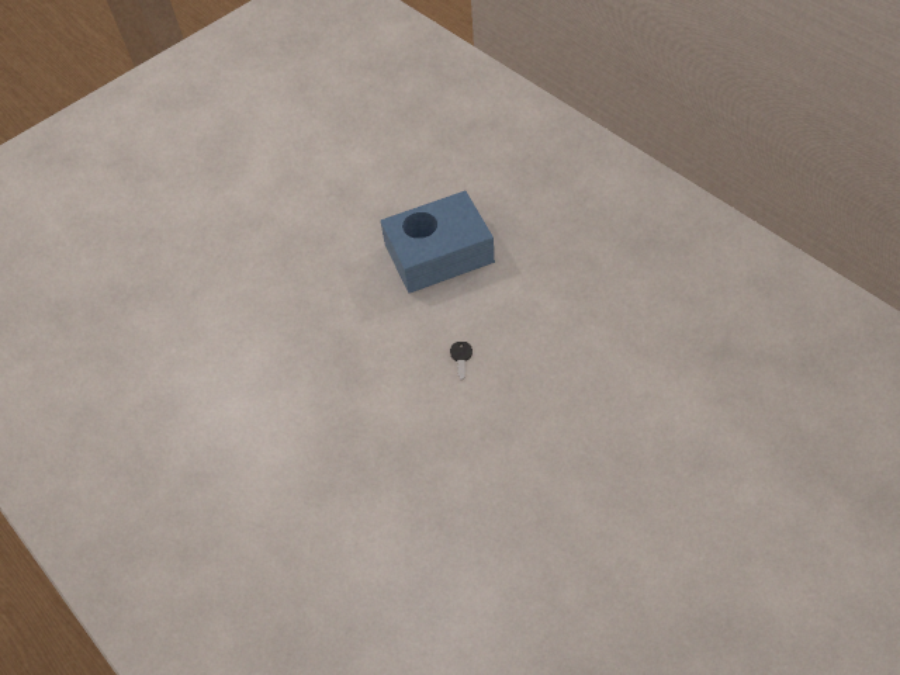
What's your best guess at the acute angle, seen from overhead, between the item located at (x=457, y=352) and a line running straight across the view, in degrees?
about 89°
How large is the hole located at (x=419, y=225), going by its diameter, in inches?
about 1.4 in
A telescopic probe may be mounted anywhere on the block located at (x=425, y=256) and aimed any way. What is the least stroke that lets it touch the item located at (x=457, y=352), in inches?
about 3.0 in
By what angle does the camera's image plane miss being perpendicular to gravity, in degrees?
about 35°
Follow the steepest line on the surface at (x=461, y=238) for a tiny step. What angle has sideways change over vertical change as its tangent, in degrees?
about 89°
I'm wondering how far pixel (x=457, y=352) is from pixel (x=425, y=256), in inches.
about 3.9 in
